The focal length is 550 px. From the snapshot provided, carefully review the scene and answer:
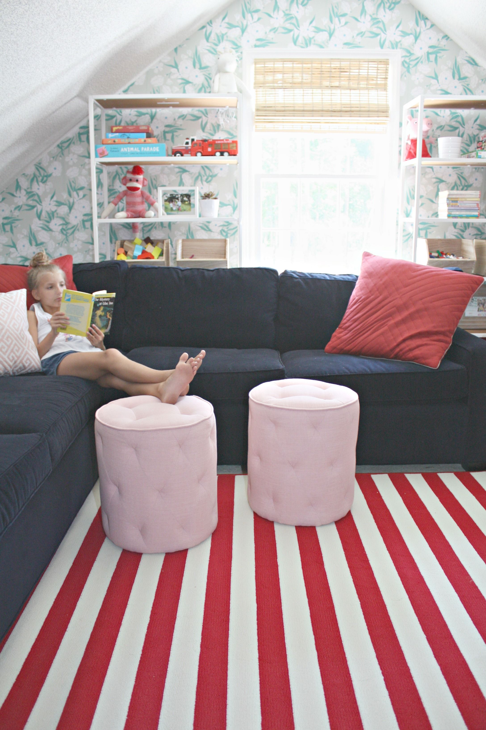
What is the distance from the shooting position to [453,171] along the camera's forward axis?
13.5ft

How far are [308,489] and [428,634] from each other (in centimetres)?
54

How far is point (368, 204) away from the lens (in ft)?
13.9

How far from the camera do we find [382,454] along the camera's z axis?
218 cm

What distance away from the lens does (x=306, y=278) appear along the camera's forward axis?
8.83 feet

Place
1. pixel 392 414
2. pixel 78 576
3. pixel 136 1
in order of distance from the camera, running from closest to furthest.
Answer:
pixel 78 576 → pixel 392 414 → pixel 136 1

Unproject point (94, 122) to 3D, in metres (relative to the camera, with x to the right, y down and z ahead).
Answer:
(-1.07, -1.76, 3.99)

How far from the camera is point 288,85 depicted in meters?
3.98

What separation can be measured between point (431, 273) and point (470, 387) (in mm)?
517

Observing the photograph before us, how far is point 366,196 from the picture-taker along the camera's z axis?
4.21 meters

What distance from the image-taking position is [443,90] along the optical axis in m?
4.02

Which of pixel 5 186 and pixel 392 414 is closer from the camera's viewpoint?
pixel 392 414

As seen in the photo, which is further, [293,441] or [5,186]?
[5,186]

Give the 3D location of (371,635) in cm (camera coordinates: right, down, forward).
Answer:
(31, 65, 131)

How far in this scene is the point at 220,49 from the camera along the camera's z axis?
3.95 metres

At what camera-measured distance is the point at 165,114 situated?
3988 millimetres

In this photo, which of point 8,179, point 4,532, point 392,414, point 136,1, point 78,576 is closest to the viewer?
point 4,532

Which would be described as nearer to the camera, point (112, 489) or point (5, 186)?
point (112, 489)

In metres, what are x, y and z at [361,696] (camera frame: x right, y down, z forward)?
(0.25, 0.69, 1.14)

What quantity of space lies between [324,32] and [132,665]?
418 centimetres

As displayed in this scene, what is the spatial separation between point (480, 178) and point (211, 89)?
2102 mm

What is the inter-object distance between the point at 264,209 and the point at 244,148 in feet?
1.51

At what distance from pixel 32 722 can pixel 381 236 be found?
12.8 feet
